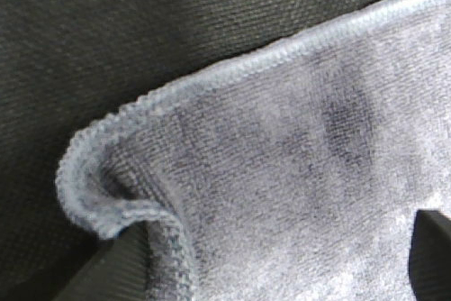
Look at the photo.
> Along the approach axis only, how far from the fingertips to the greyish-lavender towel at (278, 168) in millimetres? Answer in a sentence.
The greyish-lavender towel lies ahead of the gripper tips, along the gripper axis, by 16 mm.
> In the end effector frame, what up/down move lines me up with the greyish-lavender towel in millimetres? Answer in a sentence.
For the arm to point straight at the greyish-lavender towel, its up/down shift in the gripper's own frame is 14 mm up.
